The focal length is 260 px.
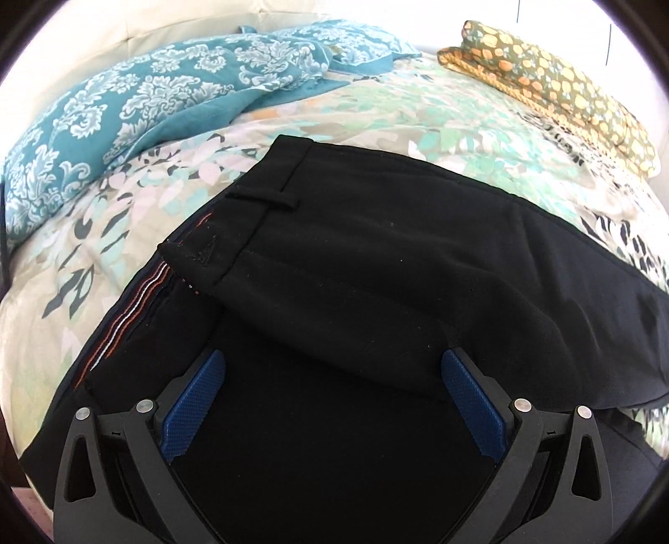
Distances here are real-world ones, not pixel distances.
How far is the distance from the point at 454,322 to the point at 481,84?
0.984m

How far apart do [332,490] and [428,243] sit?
0.128m

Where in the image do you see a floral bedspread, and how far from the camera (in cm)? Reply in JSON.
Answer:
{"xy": [126, 201], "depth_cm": 18.8}

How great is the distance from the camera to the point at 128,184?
20.7cm

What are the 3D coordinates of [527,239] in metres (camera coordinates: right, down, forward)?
(0.151, -0.029, 0.156)

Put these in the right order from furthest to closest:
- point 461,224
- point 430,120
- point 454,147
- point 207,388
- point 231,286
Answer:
point 430,120, point 454,147, point 461,224, point 231,286, point 207,388

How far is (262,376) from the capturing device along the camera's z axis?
0.101 meters

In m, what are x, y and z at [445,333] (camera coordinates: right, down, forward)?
(0.053, 0.026, 0.109)

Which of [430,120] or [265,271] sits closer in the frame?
[265,271]

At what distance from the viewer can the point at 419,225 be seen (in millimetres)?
151

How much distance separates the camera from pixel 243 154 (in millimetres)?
227

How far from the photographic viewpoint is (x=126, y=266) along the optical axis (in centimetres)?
14.3

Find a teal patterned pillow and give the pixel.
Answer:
(138, 88)

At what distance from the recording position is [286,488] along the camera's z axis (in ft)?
0.249

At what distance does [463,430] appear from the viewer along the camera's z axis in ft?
0.290

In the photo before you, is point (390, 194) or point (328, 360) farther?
point (390, 194)

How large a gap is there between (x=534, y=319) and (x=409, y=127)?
10.28 inches

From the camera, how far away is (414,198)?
0.170 m

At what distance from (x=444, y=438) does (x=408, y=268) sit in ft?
0.266
